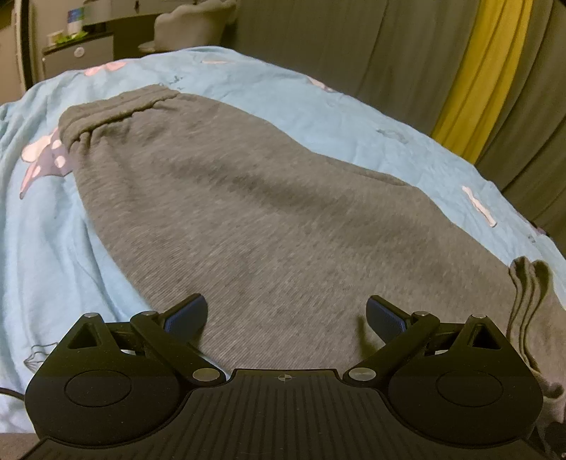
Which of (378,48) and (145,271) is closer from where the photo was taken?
(145,271)

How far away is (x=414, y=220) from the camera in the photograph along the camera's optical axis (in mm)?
222

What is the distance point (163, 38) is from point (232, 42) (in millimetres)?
470

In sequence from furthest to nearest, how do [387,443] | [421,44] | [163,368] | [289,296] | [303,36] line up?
[303,36], [421,44], [289,296], [163,368], [387,443]

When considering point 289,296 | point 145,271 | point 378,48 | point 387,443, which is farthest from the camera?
point 378,48

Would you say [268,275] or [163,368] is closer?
[163,368]

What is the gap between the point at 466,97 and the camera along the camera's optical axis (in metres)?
0.77

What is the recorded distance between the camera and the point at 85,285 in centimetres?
13.3

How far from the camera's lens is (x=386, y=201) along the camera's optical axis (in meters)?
0.23

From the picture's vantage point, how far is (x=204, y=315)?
133mm

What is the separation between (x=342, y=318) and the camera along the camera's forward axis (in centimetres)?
16.5

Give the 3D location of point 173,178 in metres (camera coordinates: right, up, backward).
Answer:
(-0.088, 0.043, -0.188)

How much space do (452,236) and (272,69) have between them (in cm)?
46.3

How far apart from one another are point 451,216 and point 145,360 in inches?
13.55

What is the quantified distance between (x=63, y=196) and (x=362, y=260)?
0.27m

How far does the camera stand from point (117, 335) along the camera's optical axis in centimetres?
7.7

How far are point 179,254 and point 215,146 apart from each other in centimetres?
10.2

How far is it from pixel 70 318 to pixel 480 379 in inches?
7.88

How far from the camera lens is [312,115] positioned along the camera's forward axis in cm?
38.6

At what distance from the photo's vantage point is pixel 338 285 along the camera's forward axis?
18.1cm

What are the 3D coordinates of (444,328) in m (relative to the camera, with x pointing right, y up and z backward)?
(0.060, -0.036, -0.083)

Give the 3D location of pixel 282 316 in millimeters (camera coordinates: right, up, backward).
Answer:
(-2, -51, -156)

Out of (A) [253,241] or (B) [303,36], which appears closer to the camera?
(A) [253,241]
